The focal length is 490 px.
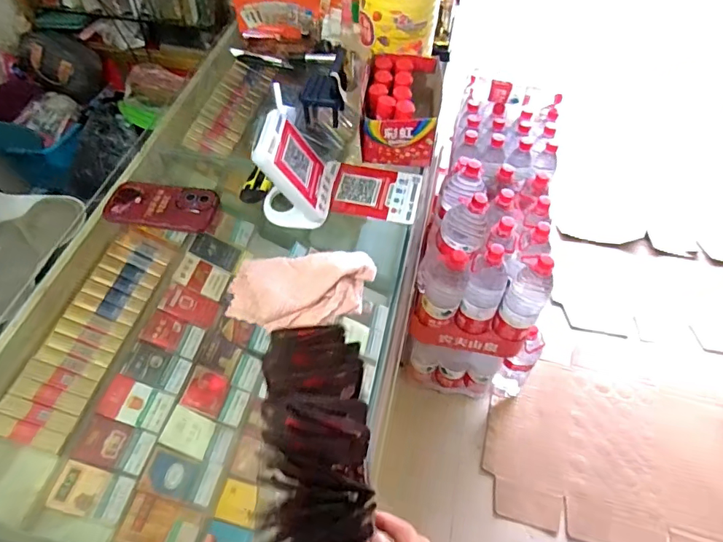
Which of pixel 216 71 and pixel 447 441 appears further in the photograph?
pixel 447 441

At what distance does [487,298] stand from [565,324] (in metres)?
0.782

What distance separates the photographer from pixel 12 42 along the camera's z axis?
1.477m

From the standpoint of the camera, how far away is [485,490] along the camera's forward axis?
4.630 feet

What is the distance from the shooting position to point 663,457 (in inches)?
59.93

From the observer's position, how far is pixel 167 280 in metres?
0.810

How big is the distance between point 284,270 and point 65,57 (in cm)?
130.9

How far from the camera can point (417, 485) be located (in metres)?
1.413

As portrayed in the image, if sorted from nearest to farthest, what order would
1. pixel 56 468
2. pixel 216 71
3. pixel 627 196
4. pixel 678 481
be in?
1. pixel 56 468
2. pixel 216 71
3. pixel 678 481
4. pixel 627 196

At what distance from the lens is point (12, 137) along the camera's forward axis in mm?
1246

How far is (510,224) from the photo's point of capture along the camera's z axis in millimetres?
1062

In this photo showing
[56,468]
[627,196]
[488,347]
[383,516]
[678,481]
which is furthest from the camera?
[627,196]

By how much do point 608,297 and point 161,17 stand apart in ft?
5.963

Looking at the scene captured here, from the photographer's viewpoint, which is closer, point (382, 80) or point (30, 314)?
point (30, 314)

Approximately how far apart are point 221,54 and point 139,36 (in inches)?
24.75

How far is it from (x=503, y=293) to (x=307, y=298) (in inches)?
24.67

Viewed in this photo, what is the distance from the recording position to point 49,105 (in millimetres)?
1485

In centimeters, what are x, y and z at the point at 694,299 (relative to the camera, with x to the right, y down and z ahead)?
(127.9, 10.8, 186.3)

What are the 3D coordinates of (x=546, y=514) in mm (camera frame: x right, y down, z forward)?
(527, 692, 1379)

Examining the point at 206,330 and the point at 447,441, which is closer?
the point at 206,330

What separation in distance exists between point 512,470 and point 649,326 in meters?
0.808

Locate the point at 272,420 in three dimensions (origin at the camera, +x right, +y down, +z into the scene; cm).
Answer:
(-8.6, 14.4, 46.6)

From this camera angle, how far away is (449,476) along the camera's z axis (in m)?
1.437
